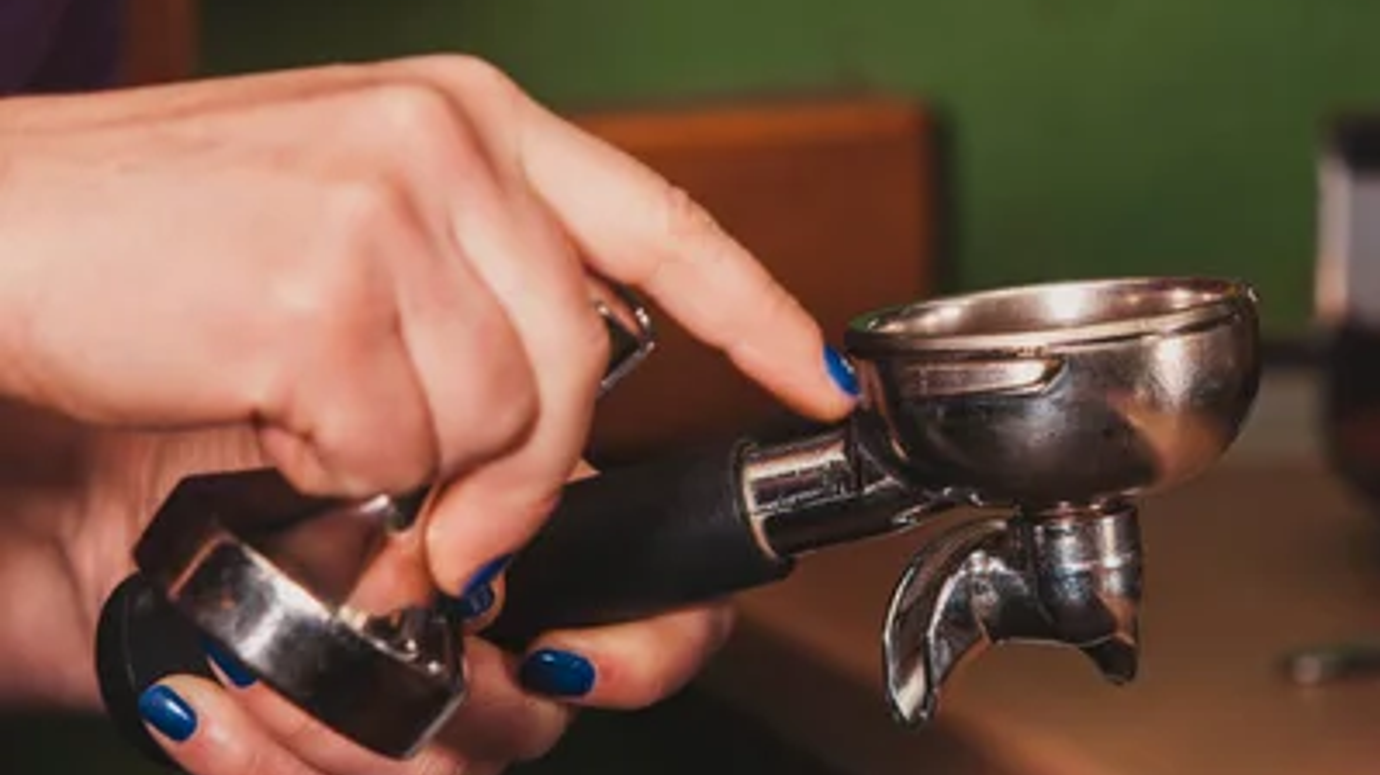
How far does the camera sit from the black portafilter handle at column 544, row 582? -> approximately 95.0 cm
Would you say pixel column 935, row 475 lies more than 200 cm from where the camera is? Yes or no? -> no
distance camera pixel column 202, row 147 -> approximately 84.3 cm
